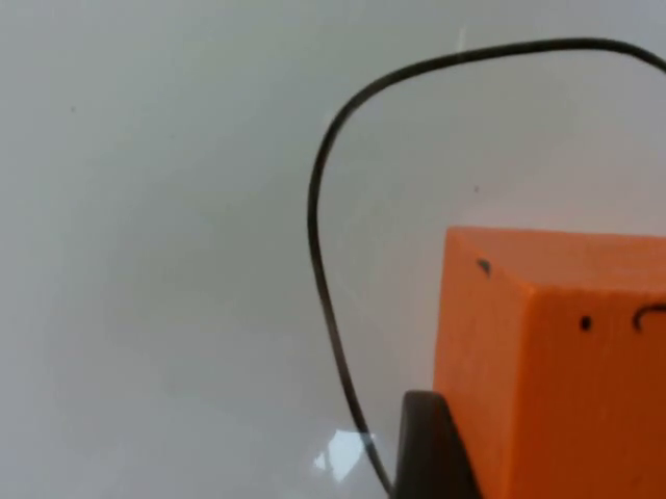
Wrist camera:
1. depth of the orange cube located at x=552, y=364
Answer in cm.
7.6 cm
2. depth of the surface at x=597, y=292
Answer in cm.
7.5 cm
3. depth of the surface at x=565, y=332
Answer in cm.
7.6 cm
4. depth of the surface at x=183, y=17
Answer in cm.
11.7 cm
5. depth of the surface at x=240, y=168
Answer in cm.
12.2 cm
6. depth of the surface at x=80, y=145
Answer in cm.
12.2 cm
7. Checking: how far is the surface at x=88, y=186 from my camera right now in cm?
12.3 cm
